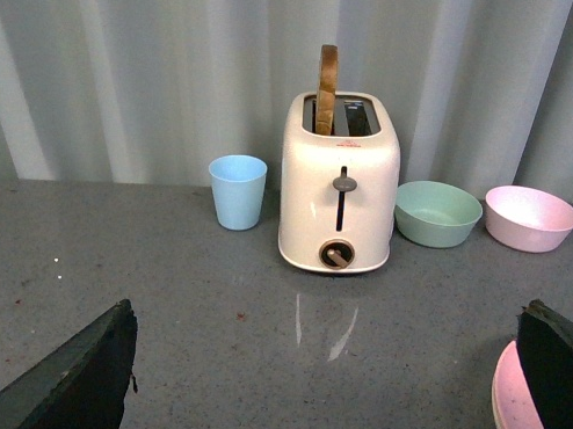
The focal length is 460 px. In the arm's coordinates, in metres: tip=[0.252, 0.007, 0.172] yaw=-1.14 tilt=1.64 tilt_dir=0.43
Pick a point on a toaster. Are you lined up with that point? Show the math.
Toaster: at (339, 177)
Where the gripper would land if lowered vertically: below the picture
Error right in the picture ≈ 0.052 m
Error up in the picture ≈ 0.359 m
Picture right, in the arm's axes = (cos(yaw), sin(yaw)) = (cos(-1.14), sin(-1.14)) = (0.418, -0.909)
Picture up, in the arm's axes = (-sin(yaw), cos(yaw)) = (0.909, 0.418)
Move = error right × picture right + error up × picture up = 0.052 × (0.418, -0.909) + 0.359 × (0.909, 0.418) = (0.348, 0.103) m
Goal = tip + move = (0.252, 0.007) + (0.348, 0.103) = (0.600, 0.110) m
Distance to move = √(0.348² + 0.103²) = 0.363 m
Lined up (within 0.02 m)? 0.363 ≥ 0.02, so no
